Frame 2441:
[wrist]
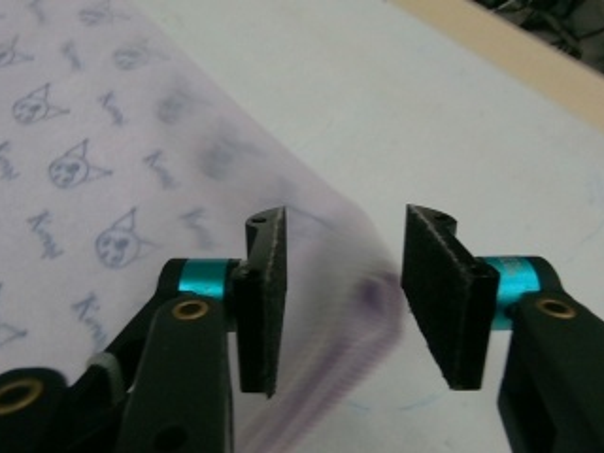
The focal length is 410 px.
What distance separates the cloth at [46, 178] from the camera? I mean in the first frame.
Its depth is about 7.5 inches.
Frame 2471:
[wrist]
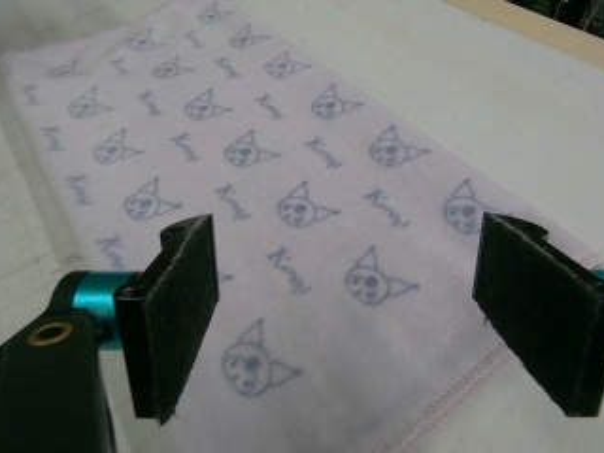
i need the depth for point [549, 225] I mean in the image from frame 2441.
About 7.7 inches from the camera.
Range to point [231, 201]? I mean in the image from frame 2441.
Somewhere near 7.5 inches.
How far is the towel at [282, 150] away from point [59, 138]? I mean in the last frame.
They're about 5.9 inches apart.
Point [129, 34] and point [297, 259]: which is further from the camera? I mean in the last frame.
The farther one is point [129, 34].
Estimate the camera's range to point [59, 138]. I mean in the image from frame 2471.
10.4 inches, roughly.
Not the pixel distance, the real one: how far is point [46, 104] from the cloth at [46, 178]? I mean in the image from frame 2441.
2.0 inches or so.
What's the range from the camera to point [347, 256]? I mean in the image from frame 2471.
I'd say 7.5 inches.
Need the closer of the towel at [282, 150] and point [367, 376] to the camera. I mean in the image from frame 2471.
Point [367, 376], by the look of it.
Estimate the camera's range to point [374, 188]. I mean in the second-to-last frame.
8.1 inches from the camera.
